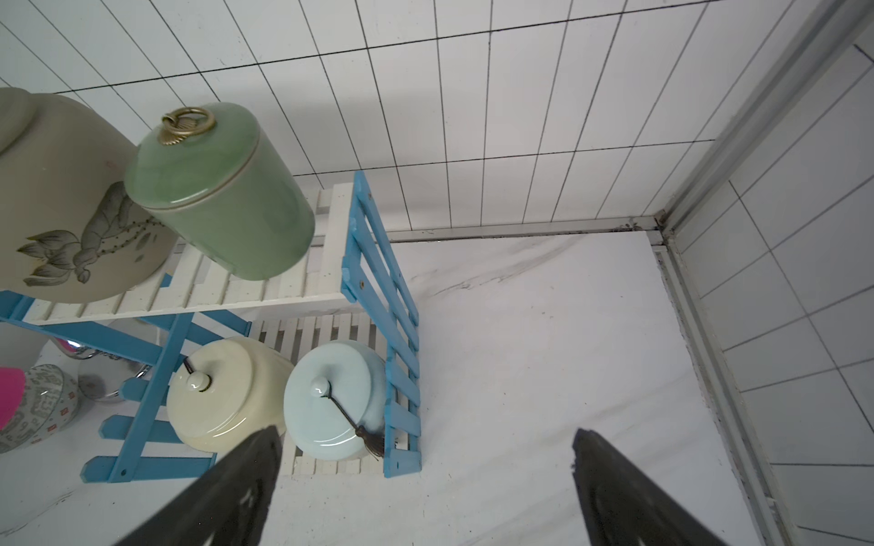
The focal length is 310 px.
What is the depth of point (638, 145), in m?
0.433
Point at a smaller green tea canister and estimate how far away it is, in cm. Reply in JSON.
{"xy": [207, 177], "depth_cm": 16.2}
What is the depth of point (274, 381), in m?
0.377
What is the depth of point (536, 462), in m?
0.388
